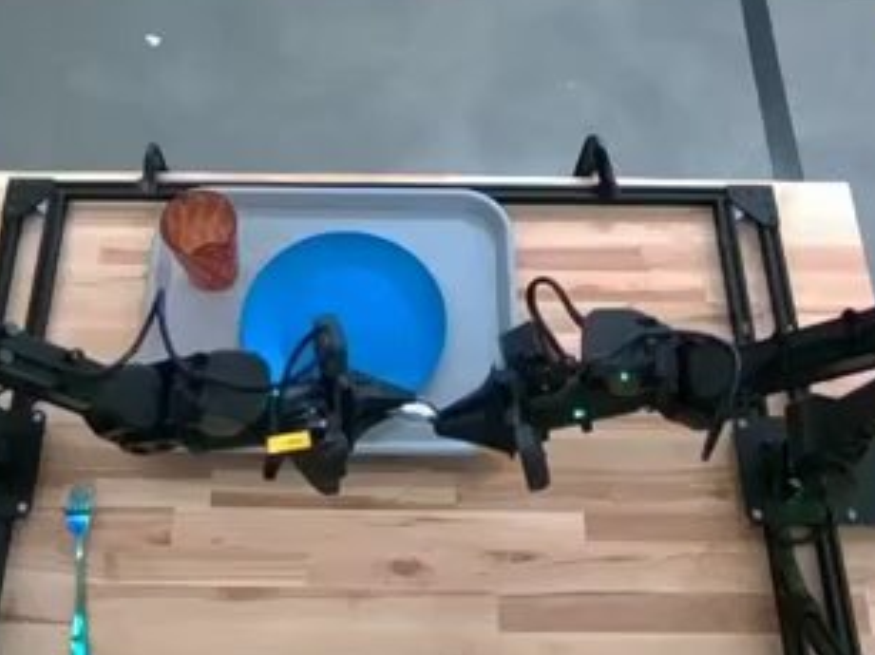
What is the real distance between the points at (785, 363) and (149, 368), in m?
0.550
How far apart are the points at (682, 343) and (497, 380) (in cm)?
17.5
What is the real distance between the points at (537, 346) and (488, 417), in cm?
8.8
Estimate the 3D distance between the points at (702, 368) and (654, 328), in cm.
8.2
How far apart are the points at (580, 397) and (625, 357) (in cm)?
8.8
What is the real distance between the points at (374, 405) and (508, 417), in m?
0.126
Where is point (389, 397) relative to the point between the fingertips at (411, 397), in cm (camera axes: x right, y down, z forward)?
-2.3, -0.1, -2.1
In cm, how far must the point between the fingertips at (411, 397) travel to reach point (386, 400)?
3.3
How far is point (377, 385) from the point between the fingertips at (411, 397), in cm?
3.7
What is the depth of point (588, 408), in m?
0.846
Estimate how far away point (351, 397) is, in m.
0.828
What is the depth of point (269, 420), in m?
0.816
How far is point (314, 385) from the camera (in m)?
0.842
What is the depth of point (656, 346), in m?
0.767
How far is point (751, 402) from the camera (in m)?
0.813
